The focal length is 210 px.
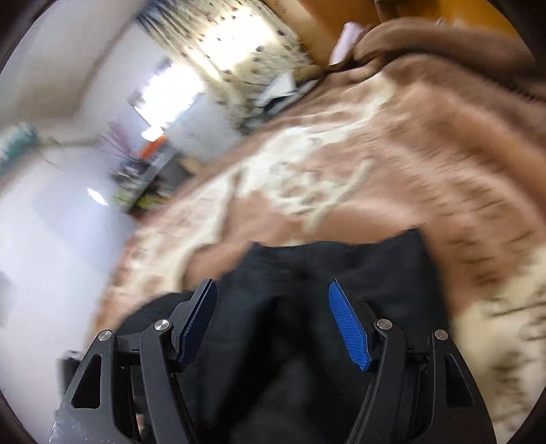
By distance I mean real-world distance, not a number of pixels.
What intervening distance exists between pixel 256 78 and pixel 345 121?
132.2 cm

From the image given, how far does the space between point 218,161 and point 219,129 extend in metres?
0.875

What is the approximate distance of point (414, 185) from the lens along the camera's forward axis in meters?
0.220

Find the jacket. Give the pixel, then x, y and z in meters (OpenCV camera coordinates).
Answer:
(324, 270), at (0.056, 0.042, 0.212)

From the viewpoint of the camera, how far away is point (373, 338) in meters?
0.067

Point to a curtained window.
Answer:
(239, 51)

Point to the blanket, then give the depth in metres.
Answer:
[410,171], 0.240 metres

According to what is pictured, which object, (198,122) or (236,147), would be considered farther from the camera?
(198,122)

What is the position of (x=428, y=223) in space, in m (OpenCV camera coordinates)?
(0.167, -0.007, 0.179)

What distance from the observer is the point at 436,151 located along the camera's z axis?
224 millimetres

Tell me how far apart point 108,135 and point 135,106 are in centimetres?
44.1

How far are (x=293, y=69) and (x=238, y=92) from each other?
0.469m

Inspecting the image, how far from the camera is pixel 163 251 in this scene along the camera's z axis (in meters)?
0.710

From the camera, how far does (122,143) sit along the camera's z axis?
63.31 inches

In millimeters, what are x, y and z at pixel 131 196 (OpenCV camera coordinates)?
(-1397, -339, 1739)

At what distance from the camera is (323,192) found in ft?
1.139

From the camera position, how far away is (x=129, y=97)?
4.450ft

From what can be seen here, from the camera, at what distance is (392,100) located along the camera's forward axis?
0.347 metres

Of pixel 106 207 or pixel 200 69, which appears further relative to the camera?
pixel 106 207

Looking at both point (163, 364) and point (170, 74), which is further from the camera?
point (170, 74)
